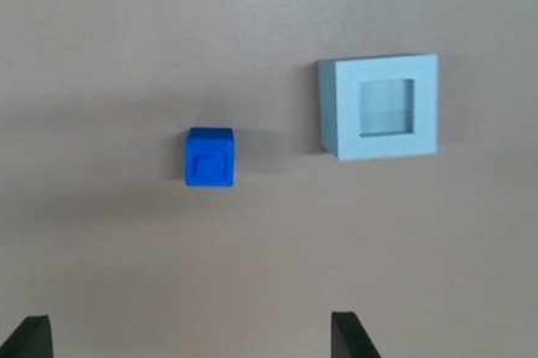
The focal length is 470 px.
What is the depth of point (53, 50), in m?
0.490
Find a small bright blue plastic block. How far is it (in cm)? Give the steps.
Pixel: (210, 150)
Endpoints: (185, 157), (234, 157)
Size in the image = 234 - 185 = 49 px
Physical size ≈ 4.5 cm
Depth = focal length · physical size / size in the image = 470 · 4.5 / 49 = 43.2 cm
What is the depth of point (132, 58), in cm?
49.2
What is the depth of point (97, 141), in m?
0.509
